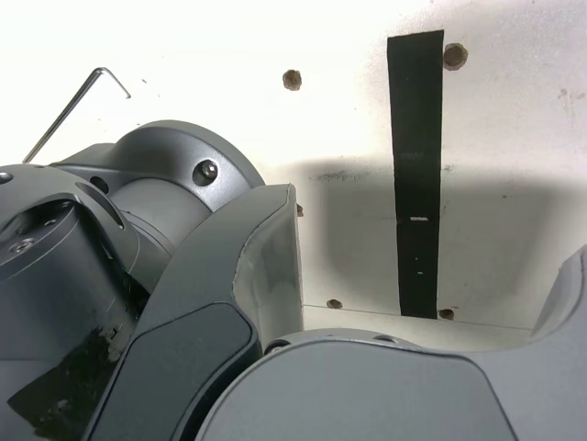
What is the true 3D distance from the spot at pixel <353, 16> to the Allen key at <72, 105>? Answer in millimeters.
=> about 160 mm
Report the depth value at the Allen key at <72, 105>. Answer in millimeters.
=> about 199 mm
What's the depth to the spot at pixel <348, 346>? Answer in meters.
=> about 0.06 m
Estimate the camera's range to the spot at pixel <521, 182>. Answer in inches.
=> about 6 in
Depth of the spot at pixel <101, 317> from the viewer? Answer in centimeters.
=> about 12 cm
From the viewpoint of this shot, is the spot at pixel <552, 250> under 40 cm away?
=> yes
